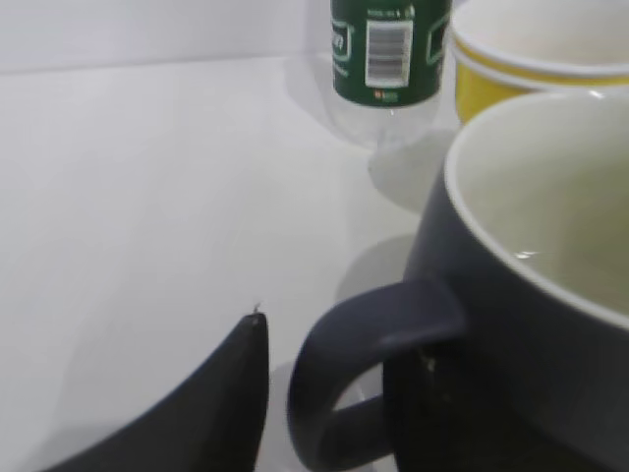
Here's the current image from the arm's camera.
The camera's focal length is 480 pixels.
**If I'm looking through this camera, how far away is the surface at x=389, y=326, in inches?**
Maybe 3.4 in.

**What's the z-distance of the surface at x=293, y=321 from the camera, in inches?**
Roughly 6.8 in.

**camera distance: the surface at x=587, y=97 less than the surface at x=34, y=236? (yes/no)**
Yes.

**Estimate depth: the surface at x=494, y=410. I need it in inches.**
3.0 in from the camera.

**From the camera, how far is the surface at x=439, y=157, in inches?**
It's about 9.7 in away.

